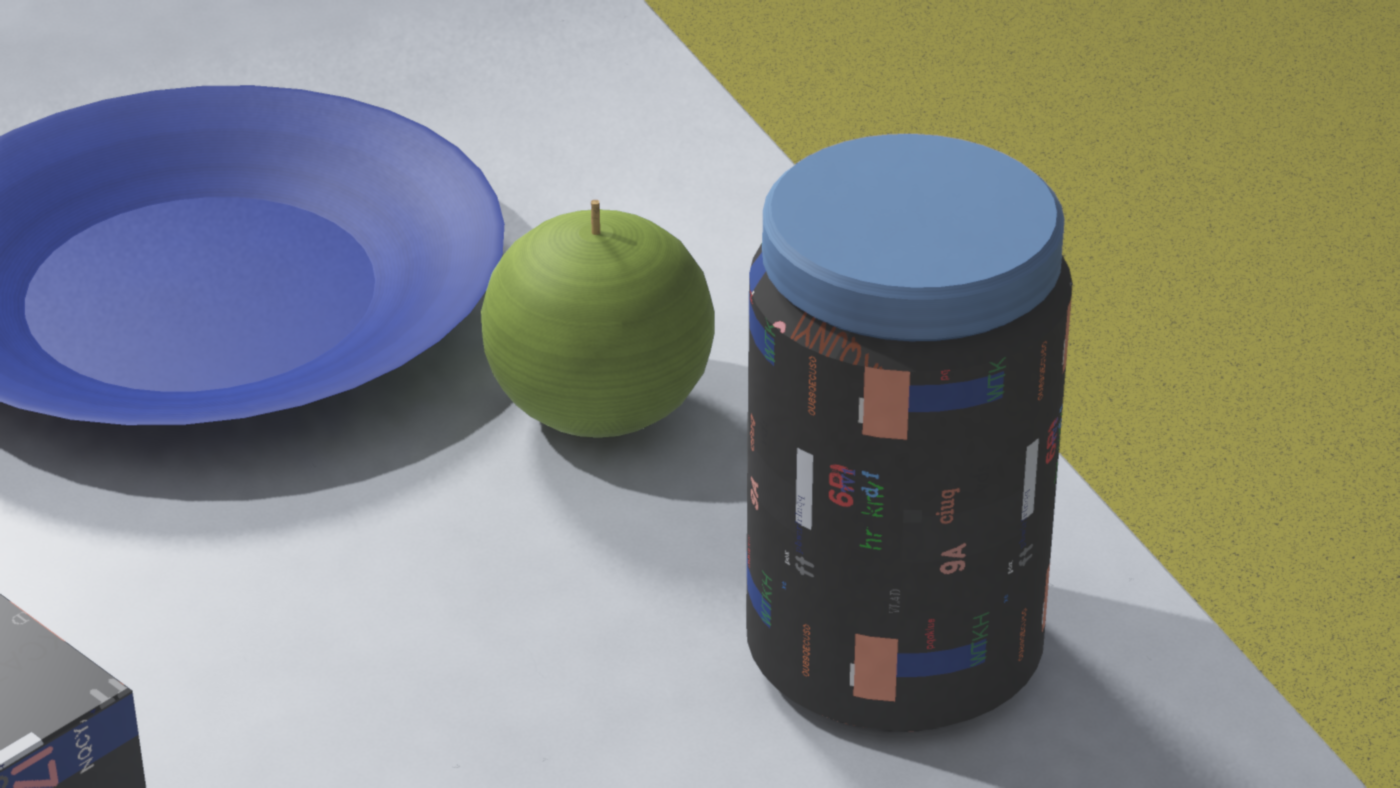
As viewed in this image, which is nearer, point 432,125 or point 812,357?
point 812,357

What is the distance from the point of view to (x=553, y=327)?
0.867m

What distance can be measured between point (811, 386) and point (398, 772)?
0.148 metres

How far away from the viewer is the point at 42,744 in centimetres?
69.0

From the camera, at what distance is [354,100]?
101.6cm

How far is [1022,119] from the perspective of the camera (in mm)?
2448

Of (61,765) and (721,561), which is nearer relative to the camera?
(61,765)

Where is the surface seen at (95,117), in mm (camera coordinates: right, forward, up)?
(-193, 1011, 88)

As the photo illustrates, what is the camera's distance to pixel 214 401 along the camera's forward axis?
2.954 feet

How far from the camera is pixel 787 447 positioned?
0.760 m

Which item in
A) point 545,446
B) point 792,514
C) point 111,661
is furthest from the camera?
point 545,446

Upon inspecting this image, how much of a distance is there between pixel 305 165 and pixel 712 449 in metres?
0.188

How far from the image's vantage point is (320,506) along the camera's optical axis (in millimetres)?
879

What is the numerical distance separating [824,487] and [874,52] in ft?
5.916

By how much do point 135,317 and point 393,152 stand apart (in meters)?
0.104

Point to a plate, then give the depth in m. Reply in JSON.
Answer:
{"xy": [229, 252], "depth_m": 0.976}

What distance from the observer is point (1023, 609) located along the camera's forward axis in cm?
79.0

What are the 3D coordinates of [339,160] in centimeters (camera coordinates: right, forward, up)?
(-11.4, 100.3, 7.4)
